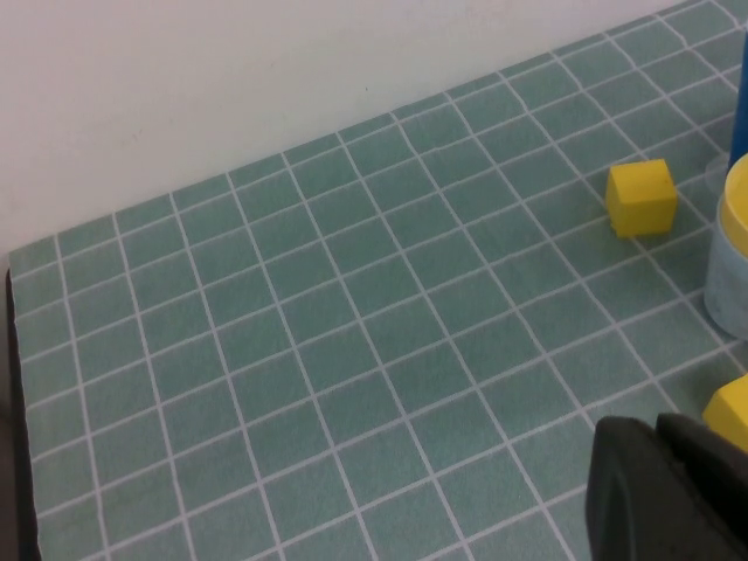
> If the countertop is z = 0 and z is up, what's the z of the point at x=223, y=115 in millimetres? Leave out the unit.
55
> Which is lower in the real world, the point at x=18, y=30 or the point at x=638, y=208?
point at x=638, y=208
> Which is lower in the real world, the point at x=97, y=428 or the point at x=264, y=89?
point at x=97, y=428
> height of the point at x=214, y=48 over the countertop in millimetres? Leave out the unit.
112
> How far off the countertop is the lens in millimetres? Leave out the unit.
397
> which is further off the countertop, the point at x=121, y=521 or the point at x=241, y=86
point at x=241, y=86
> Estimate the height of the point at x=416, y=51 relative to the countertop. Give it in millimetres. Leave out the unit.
48
